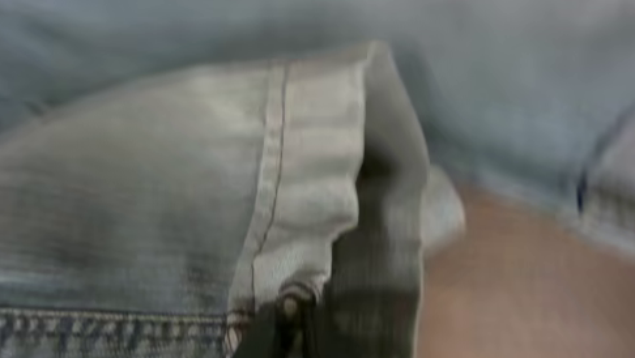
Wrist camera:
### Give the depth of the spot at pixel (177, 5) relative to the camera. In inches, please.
6.8

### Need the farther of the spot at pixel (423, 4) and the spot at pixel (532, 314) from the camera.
spot at pixel (532, 314)

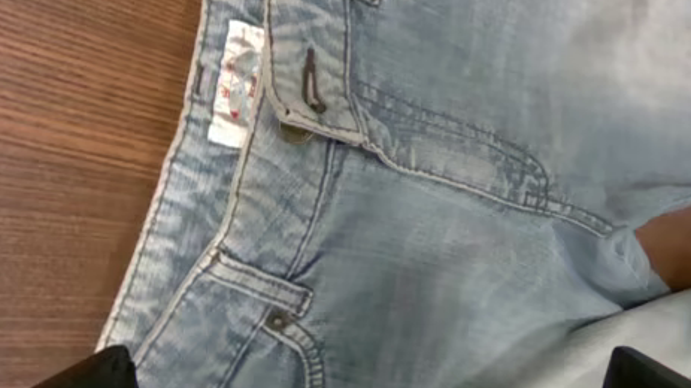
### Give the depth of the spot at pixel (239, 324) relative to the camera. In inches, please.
8.6

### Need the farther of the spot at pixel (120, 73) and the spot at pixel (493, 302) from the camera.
spot at pixel (493, 302)

